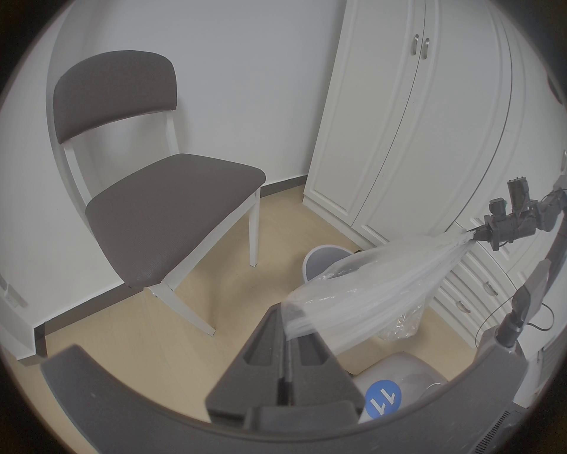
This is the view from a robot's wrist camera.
Camera-wise, point <224, 336> or point <151, 244>, which is closer? Answer: point <151, 244>
Is point <242, 321> or is point <180, 267> the farther one from the camera? Answer: point <242, 321>
I'd like to know the distance between point <151, 244> and point <156, 306>. Answer: 50.7 centimeters
Determine whether point <156, 306> is positioned at a distance of less than 22 centimeters from the camera. Answer: no
What's the camera's distance to point <288, 265>? Answer: 71.1 centimeters
Has point <396, 110> got more than 100 centimeters of space between it and the camera? Answer: no
Please estimate how far point <288, 265> lies from point <396, 110>. Answer: 84.3 centimeters
